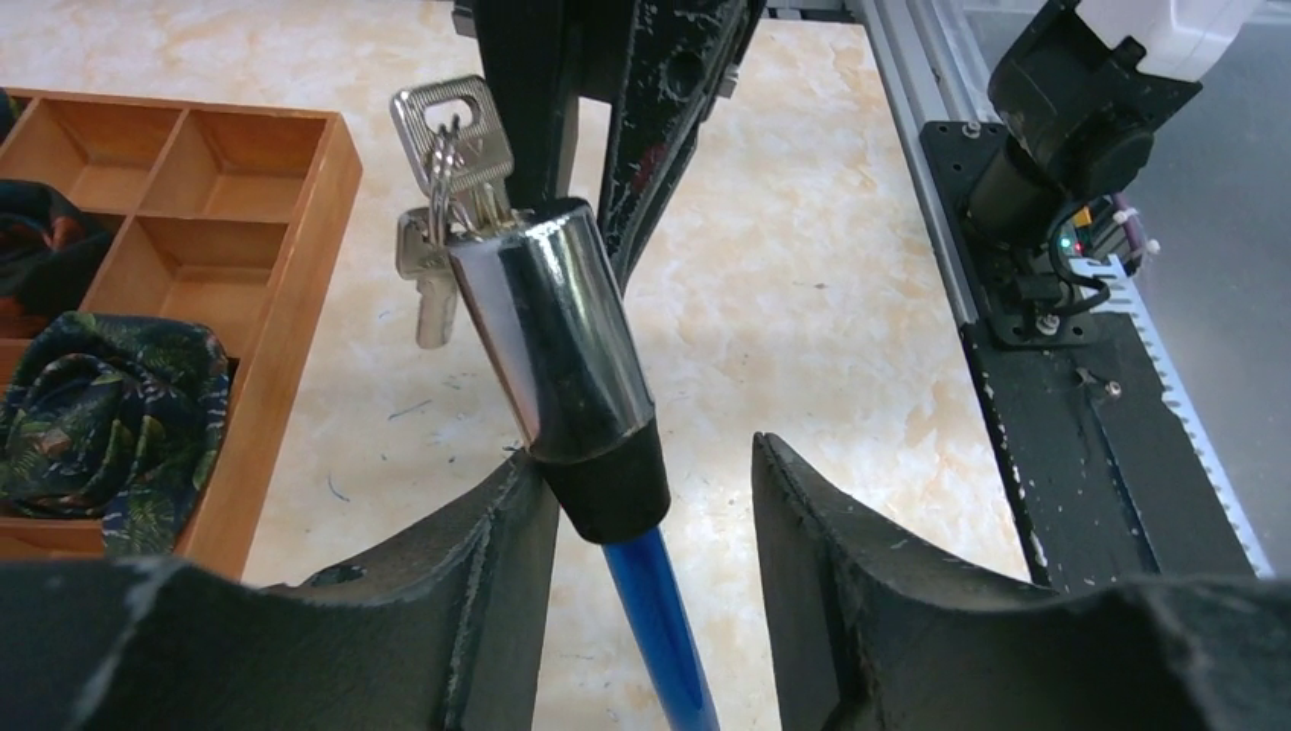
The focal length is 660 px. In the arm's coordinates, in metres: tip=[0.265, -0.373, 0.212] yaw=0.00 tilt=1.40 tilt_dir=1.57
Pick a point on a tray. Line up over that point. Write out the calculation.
Tray: pixel (216, 183)
Spot straight below the gripper: (656, 450)
Gap right in the image ≈ -0.282 m
Gap up in the image ≈ 0.255 m
Image right, in the arm's axes = (cos(yaw), sin(yaw)) = (cos(0.00), sin(0.00)) = (1.000, 0.000)
Image up, in the arm's axes = (-sin(yaw), cos(yaw)) = (0.000, 1.000)
Move = gap right × image right + gap up × image up = -0.282 × (1.000, 0.000) + 0.255 × (0.000, 1.000) = (-0.282, 0.255) m
Target = tip + move = (0.265, -0.373) + (-0.282, 0.255) = (-0.017, -0.118) m
Length of the move = √((-0.282)² + 0.255²) = 0.380 m
Lined up before the move (within 0.02 m)? 0.380 ≥ 0.02, so no
